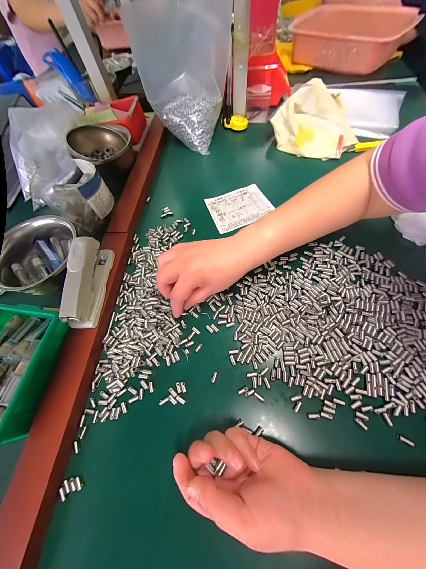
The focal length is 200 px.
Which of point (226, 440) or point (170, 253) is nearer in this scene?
point (226, 440)

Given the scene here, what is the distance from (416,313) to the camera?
262mm

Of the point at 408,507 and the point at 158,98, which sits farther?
the point at 158,98

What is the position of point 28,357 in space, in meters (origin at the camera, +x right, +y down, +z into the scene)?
(-0.220, 0.086, 0.236)

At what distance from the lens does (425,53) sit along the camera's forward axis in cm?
65.8

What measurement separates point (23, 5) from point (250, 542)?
154.4 cm

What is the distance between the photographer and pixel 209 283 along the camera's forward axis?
244 mm

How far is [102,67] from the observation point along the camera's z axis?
1.466 feet

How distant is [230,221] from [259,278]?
0.125 meters

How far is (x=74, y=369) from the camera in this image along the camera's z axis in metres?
0.258

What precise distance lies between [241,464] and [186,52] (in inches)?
24.18

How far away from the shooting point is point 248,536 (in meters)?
0.148

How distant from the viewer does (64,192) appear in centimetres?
34.6

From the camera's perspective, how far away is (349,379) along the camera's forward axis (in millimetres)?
236

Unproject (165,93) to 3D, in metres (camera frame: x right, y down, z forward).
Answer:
(-0.101, -0.402, 0.418)

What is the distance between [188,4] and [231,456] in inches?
24.28

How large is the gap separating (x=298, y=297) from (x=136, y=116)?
0.525m

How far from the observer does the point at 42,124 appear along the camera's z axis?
14.41 inches

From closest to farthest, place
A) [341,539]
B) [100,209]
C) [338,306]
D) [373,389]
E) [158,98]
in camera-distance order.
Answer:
[341,539] < [373,389] < [338,306] < [100,209] < [158,98]

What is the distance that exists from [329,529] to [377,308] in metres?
0.231

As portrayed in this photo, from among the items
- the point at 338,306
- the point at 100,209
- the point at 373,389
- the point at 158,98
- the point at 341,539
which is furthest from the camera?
the point at 158,98

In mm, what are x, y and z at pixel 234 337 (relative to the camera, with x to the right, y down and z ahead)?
(30, 72, 271)
